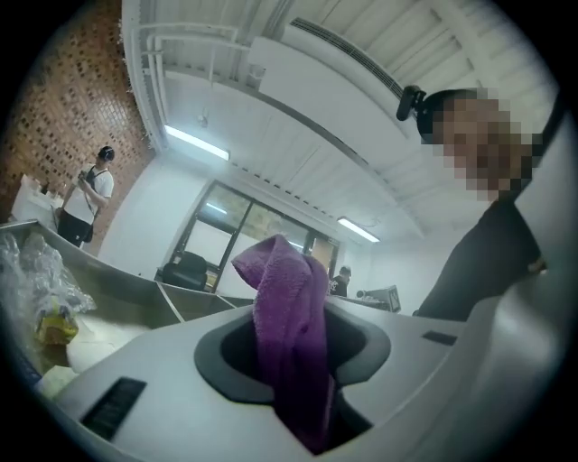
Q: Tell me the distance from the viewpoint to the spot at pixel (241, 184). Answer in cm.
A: 265.2 centimeters
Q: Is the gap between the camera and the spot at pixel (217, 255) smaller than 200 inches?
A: yes
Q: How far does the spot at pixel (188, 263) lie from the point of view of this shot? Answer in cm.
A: 109.8 centimeters
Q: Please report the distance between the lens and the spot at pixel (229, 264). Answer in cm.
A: 241.4 centimeters
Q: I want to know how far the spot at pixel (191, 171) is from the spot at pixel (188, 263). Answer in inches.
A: 78.7 inches
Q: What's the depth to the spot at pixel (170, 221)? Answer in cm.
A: 187.6 centimeters
